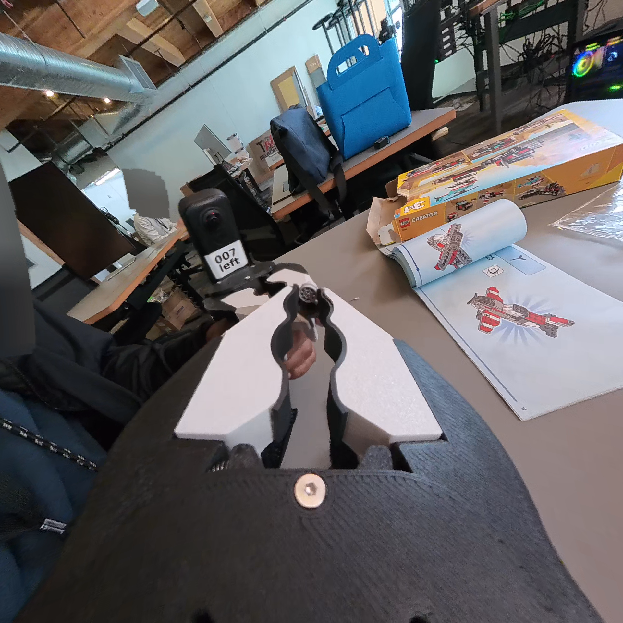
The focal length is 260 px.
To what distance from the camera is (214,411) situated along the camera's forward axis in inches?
2.72

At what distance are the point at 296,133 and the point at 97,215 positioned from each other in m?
1.82

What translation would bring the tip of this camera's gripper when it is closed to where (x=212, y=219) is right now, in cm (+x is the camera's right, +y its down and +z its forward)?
(-9.0, -7.1, 9.0)

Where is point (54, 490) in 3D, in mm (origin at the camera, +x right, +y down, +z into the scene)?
(-202, 140, 205)

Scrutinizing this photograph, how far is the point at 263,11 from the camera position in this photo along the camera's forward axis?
488.9cm

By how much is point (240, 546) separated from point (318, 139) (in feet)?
4.18

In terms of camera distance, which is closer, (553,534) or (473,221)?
(553,534)

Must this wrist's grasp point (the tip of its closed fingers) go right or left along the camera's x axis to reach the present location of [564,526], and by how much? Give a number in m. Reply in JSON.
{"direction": "right", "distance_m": 0.149}

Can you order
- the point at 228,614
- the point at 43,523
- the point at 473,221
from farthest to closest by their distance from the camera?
the point at 473,221 → the point at 43,523 → the point at 228,614

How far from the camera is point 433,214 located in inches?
15.79

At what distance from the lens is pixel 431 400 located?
0.07 meters

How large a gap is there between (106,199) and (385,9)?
6201mm

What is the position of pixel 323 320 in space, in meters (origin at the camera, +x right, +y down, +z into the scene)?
(0.006, 0.004, 0.124)

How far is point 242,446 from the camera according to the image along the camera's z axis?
0.205 feet

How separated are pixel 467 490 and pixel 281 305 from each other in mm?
85

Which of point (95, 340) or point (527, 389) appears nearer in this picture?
point (527, 389)

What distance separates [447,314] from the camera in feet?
0.97

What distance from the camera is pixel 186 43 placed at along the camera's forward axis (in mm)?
4967

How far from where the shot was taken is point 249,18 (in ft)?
16.10

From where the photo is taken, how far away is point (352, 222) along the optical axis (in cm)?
60.7

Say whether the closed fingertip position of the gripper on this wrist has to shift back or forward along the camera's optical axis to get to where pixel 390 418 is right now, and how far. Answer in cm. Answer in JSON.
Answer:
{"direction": "back", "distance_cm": 8.4}

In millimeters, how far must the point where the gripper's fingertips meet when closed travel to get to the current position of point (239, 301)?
75

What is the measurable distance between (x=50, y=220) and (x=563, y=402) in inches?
103.61

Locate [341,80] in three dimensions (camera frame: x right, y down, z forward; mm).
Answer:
(107, -817, 925)

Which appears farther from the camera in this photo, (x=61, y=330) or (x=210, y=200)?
(x=61, y=330)

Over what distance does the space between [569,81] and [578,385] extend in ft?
9.13

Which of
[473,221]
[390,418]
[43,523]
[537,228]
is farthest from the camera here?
[537,228]
